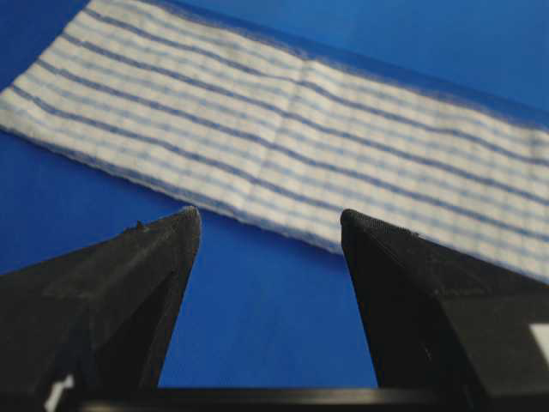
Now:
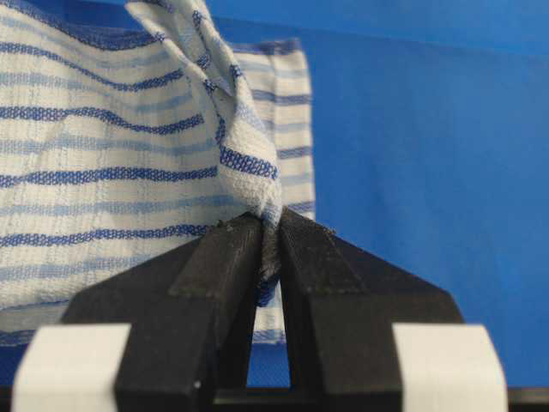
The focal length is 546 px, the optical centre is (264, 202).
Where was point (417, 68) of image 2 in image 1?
out of view
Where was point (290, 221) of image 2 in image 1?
on the gripper
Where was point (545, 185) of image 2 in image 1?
out of view
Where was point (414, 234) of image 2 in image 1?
out of view
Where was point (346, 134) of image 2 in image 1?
out of view
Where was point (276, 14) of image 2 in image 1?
out of view
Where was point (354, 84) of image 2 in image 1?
out of view
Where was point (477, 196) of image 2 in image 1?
out of view
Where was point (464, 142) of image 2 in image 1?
out of view
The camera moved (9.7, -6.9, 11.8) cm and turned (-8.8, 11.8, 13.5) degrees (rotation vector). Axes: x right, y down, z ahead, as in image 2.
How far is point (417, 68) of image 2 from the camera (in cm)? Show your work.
Match in image 1: out of view, so can't triangulate
Depth ~ 27.5 cm
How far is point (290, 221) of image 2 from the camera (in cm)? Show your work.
Match in image 1: it moves with the camera, so can't triangulate
Depth ~ 14.5 cm
